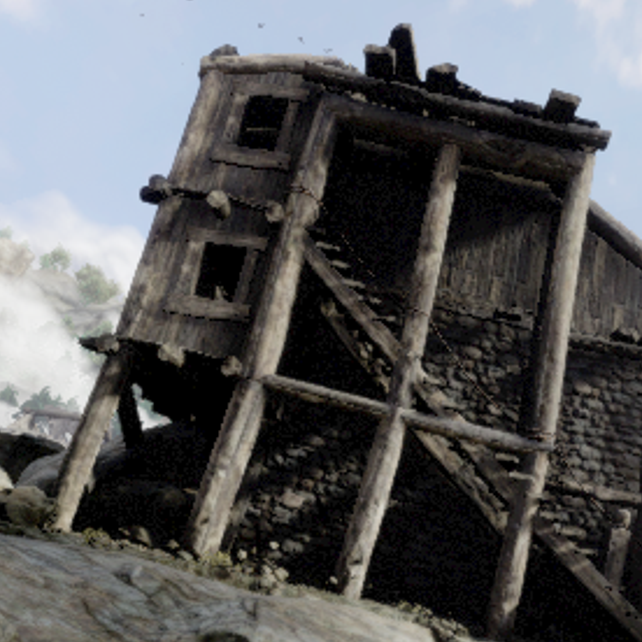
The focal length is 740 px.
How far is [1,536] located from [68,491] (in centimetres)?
386

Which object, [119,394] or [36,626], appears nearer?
[36,626]

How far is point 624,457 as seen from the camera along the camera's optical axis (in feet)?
43.9

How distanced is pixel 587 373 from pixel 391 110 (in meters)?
5.93

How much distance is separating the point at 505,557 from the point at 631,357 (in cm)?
543

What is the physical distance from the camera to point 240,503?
13.4 m

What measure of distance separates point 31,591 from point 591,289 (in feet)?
38.4

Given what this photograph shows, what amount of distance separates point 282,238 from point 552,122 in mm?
4935

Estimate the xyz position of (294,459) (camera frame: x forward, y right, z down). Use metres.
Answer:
(13.69, -0.48, 2.61)

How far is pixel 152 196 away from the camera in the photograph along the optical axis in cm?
1363

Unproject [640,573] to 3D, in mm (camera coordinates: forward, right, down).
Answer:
(12372, 5743, 4478)

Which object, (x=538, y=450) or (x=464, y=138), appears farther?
(x=464, y=138)

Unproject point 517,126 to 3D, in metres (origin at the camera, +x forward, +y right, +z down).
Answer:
(13.32, 3.36, -3.15)

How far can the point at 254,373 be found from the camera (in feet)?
39.3

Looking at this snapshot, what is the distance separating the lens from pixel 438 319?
14.6 m

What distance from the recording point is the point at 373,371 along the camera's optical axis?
14.1 metres

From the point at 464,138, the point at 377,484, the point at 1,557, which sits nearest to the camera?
the point at 1,557

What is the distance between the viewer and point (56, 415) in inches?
1816

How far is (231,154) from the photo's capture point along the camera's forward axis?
45.0 feet

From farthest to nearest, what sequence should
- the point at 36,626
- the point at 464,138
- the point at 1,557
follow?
the point at 464,138
the point at 1,557
the point at 36,626

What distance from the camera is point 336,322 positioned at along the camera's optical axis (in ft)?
47.5

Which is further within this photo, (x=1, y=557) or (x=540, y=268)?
(x=540, y=268)

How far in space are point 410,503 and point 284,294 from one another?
4.36m
